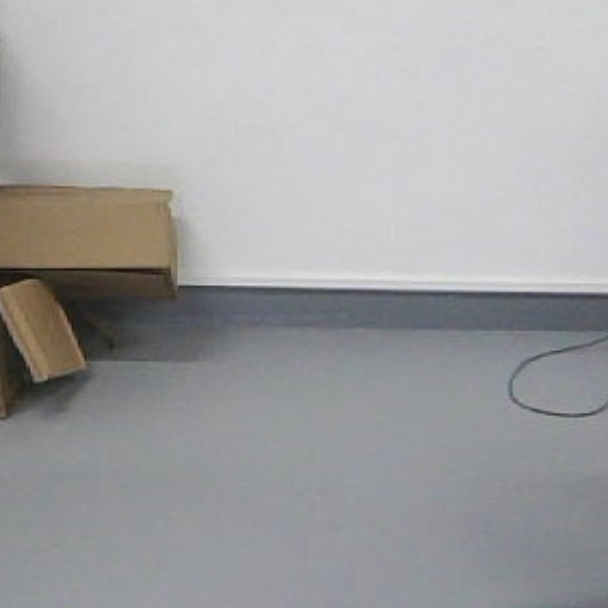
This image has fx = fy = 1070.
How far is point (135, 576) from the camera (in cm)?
171.7
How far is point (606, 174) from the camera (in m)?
2.51
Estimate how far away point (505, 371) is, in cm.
248.5
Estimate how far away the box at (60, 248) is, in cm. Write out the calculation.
Actual span ~ 24.1 cm
Endpoints: (60, 187), (60, 295)
Span in the image = 295 - 187 = 108 px
Distance from the camera = focal length * actual span / span in the image = 1070 * 24.1 / 108 = 238.8 cm
